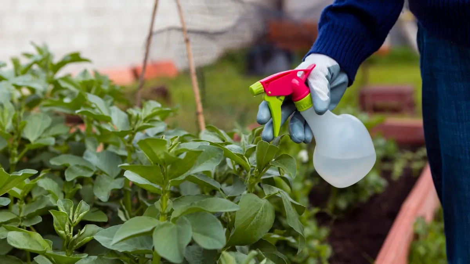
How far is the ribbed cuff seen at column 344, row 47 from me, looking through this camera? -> That's 110.0 cm.
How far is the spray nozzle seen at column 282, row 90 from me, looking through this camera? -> That's 99.0 cm.
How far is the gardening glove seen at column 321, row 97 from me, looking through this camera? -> That's 100.1 cm.
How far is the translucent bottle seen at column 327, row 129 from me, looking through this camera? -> That's 105.4 cm.
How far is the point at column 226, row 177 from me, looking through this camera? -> That's 105.9 cm.
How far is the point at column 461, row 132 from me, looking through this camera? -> That's 106.6 cm.
